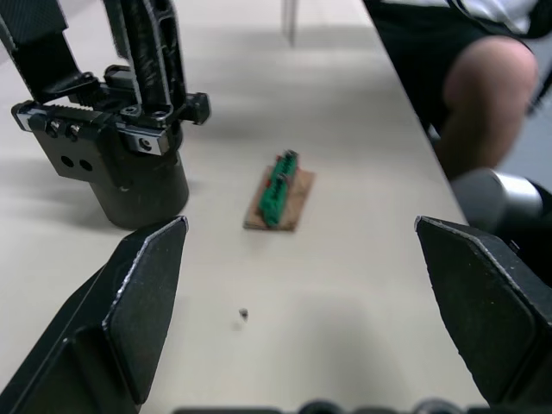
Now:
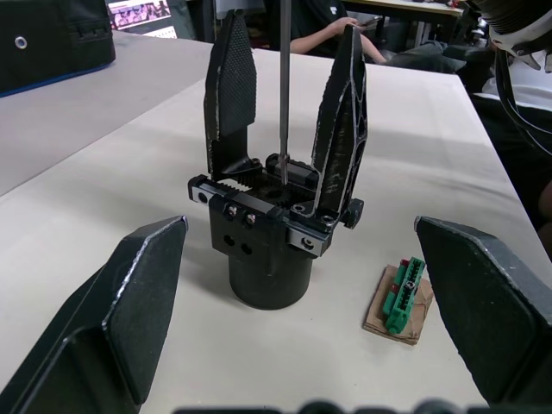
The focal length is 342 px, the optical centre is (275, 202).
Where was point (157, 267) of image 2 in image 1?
on the gripper
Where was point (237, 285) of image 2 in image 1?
[109, 213]
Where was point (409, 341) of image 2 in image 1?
[289, 230]
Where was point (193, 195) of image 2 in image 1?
[23, 124]
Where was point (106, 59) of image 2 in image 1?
out of view
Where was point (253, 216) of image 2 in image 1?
[77, 127]
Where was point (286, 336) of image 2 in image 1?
hidden
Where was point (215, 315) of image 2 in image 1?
[92, 248]
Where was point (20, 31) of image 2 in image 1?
out of view
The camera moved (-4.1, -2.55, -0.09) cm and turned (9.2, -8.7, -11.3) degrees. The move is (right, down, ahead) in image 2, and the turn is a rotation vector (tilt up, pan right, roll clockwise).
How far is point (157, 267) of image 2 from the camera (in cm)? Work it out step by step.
In image 1: it moves with the camera, so can't triangulate
Estimated depth ≈ 8.0 cm
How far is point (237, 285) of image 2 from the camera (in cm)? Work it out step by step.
In image 1: (109, 213)
Lens distortion: small
Without the rotation = (109, 213) rotated by (-9.2, 8.7, 11.3) degrees = (163, 240)
Shift in x = 163 - 237 = -74 px
Pixels from centre = 163 - 275 = -112 px
Depth = (focal length × move right - pixels from centre × move ahead) / shift = (342 × (-4.1) - (-112) × (-0.09)) / (-74) = (-1402.2 - 10.08) / (-74) = -1412.28 / (-74) = 19.1 cm
